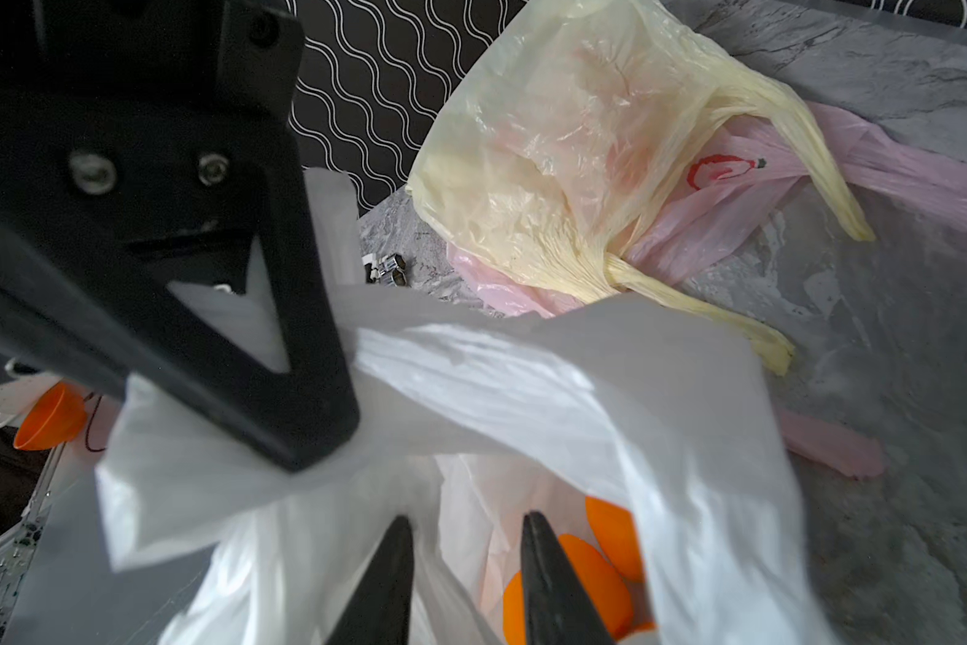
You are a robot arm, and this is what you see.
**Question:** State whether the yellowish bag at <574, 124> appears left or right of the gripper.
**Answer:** right

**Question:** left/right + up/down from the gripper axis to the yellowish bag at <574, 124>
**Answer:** 103 millimetres right; 54 millimetres up

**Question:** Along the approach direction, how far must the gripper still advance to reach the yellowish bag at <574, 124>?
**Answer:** around 386 millimetres

